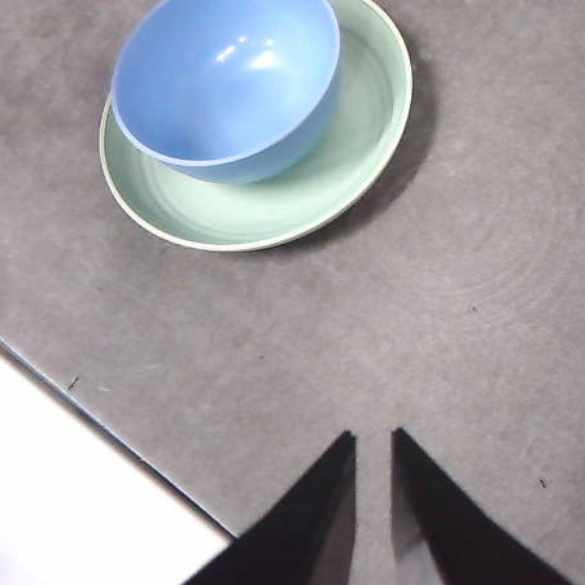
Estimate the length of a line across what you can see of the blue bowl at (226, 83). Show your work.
Physical size ≈ 13.1 cm
Edge pixels: (112, 91), (336, 91)
Size in the image = 336 - 112 = 224 px
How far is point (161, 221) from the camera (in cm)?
35.2
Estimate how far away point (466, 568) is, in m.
0.073
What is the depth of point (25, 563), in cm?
31.2
